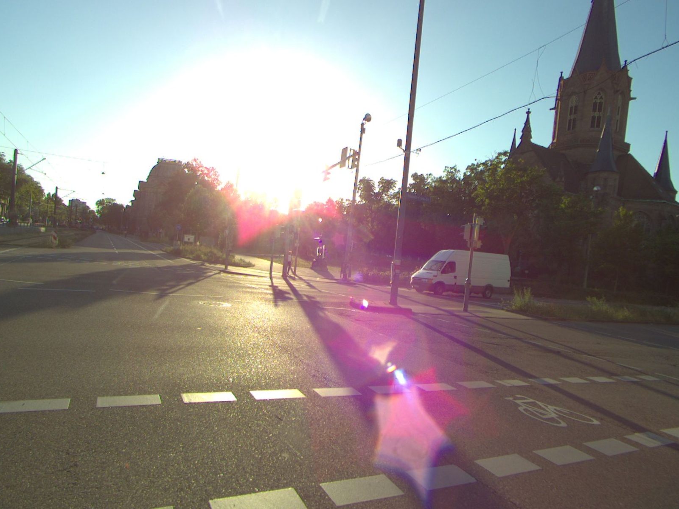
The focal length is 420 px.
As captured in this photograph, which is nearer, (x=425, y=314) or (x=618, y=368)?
(x=618, y=368)

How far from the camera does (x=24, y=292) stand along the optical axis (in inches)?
332

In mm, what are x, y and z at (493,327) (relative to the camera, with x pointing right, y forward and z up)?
(4401, 12000, -2017)

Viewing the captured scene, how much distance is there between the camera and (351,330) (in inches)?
343

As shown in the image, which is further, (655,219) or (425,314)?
(655,219)

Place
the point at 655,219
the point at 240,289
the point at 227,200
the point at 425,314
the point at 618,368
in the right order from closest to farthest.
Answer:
the point at 618,368, the point at 425,314, the point at 240,289, the point at 227,200, the point at 655,219

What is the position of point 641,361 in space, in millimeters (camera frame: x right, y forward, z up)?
(6783, 9501, -2309)

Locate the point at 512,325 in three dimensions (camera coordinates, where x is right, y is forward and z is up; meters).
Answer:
(5.37, 13.05, -2.14)

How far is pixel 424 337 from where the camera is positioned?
8.91m

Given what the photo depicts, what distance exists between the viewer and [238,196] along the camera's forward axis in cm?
3937

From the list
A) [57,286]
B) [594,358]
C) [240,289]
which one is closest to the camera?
[594,358]

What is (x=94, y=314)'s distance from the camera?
23.4 feet

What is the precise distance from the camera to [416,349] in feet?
24.7

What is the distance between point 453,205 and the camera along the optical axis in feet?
168

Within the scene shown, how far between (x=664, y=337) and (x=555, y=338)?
7621mm

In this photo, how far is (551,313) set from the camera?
17.1 metres

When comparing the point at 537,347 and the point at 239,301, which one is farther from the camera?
the point at 239,301

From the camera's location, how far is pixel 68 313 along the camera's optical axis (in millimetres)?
6982

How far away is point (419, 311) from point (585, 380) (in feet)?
22.9

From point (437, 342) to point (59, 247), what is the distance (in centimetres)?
2558

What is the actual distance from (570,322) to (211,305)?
44.6 ft

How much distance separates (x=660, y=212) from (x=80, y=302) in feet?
286

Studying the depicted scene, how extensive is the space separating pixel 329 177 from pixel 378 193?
192 ft
